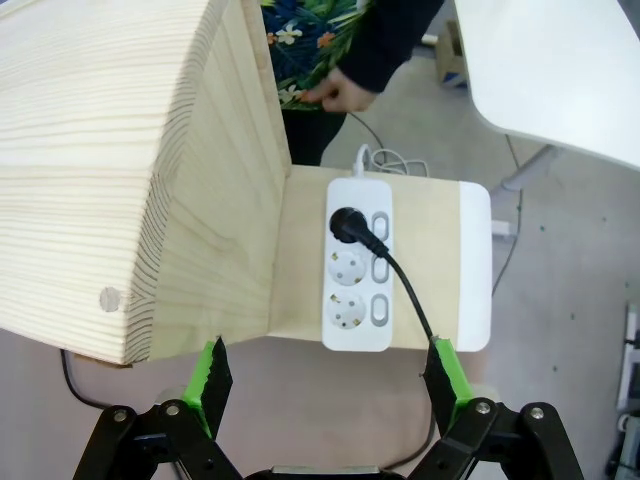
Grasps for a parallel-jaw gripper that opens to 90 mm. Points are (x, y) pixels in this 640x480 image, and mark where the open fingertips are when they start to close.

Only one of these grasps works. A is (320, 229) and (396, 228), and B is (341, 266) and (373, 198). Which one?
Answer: A

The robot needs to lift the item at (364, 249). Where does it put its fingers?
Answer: [[316, 249], [401, 244]]

